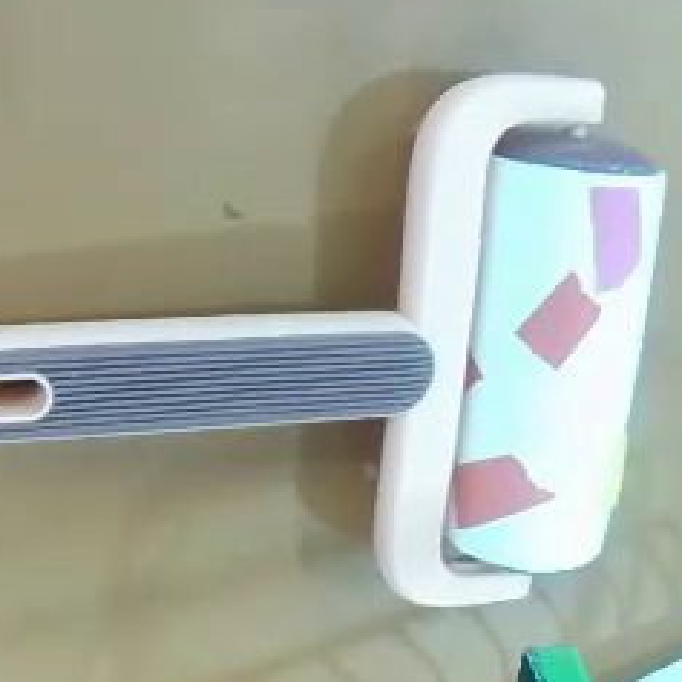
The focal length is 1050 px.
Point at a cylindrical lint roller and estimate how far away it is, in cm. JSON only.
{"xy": [571, 197], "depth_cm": 22.1}
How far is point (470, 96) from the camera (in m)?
0.23
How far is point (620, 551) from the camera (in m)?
0.32
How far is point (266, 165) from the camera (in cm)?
23.6
